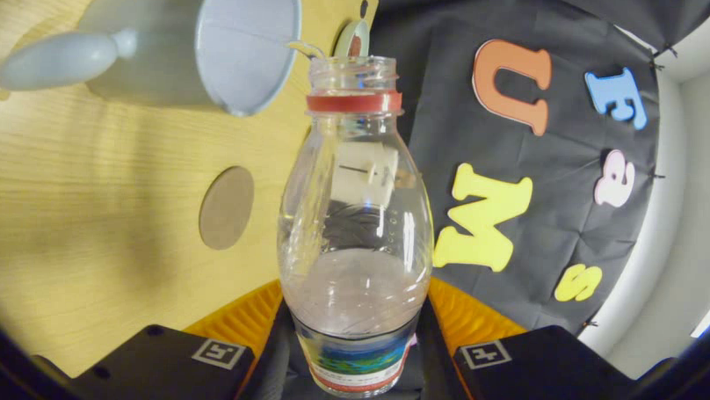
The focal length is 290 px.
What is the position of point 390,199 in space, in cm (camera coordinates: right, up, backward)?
(1.2, 0.0, -9.3)

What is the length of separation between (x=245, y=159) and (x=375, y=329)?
11.37 inches

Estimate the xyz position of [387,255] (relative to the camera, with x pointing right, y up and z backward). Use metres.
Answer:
(0.011, -0.022, -0.096)

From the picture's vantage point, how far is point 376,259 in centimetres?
9.6

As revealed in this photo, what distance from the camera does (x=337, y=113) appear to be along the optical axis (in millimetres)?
87

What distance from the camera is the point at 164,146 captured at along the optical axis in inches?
7.72

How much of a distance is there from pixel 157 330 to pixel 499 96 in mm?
975

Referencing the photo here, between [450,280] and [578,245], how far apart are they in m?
0.572

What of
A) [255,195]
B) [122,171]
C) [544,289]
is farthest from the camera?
[544,289]

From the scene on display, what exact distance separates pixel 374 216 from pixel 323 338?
6.4 cm

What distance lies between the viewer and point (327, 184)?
9.2 centimetres

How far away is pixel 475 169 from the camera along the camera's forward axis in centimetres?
80.8

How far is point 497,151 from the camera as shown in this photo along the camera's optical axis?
80.2cm

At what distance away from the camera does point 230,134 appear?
28.6 cm

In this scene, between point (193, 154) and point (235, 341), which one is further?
point (193, 154)

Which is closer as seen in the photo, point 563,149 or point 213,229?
point 213,229

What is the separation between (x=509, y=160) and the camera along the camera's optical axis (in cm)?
80.8

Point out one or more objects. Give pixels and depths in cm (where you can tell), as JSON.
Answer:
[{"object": "wooden table", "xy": [74, 207]}, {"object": "white cup", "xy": [183, 36], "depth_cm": 7.7}, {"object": "round brown coaster", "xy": [226, 207], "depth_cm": 30.5}, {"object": "clear plastic bottle", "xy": [355, 223]}]
